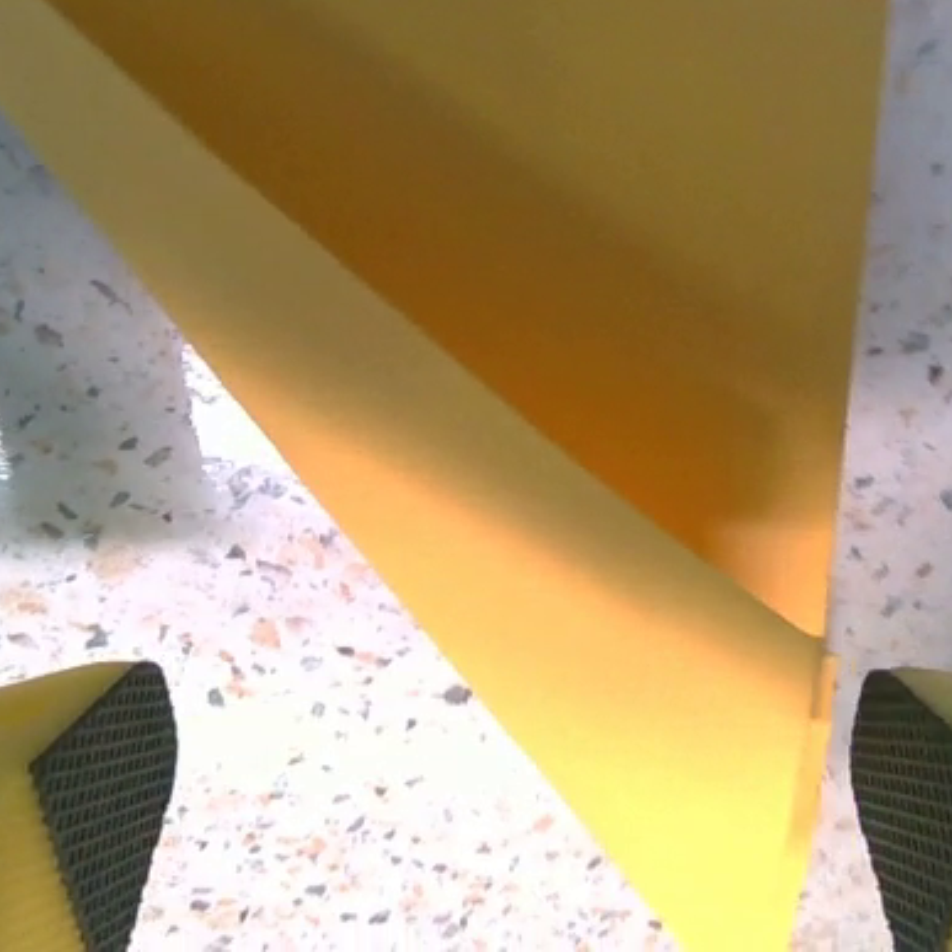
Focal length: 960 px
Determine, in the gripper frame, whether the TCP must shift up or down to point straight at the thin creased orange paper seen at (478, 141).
up
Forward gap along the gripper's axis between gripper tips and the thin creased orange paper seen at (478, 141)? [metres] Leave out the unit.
0.023
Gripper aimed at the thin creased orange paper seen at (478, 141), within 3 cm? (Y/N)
N.
